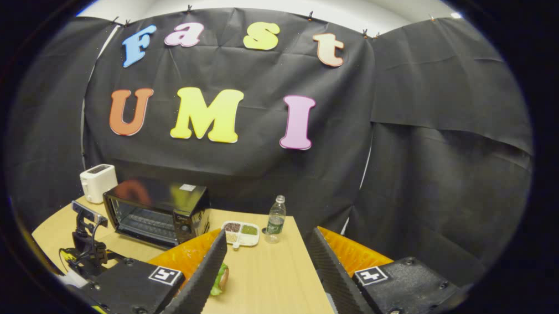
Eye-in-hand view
Out of the point at [191, 116] and the point at [290, 210], the one further from the camera is the point at [290, 210].
The distance from the camera to the point at [234, 120] comes out to eighty-one centimetres.
From the lens, the point at [305, 79] is about eighty-one centimetres away.
The Euclidean distance from the point at [410, 136] to the point at [234, 120] measures eighty-one centimetres.
Looking at the point at [410, 136] and the point at [229, 53], the camera sits closer to the point at [410, 136].
The estimated depth of the point at [133, 200] from the camera is thirty-eight centimetres.
